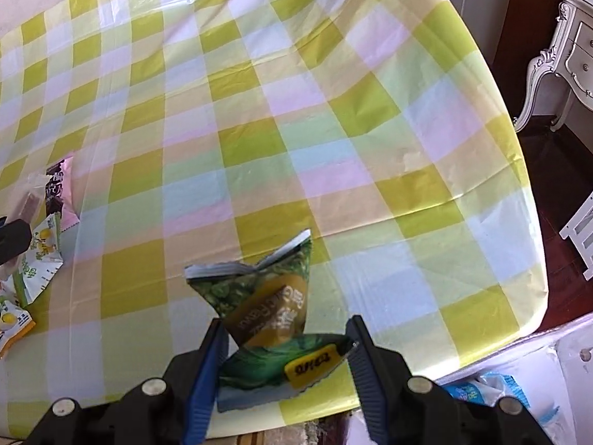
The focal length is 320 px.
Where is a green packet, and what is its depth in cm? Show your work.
Position in the image: (259, 303)
Edge pixels: (251, 265), (291, 396)
Apparent size = √((291 − 251)² + (396 − 265)²) = 137 px
True size ≈ 4.5 cm
Distance = focal length × true size ÷ apparent size = 320 × 4.5 ÷ 137 = 10.5 cm
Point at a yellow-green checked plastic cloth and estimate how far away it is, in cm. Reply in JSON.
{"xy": [233, 100], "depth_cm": 31.3}
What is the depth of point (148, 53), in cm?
38.0
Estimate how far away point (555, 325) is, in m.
0.725
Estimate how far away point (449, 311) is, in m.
0.185
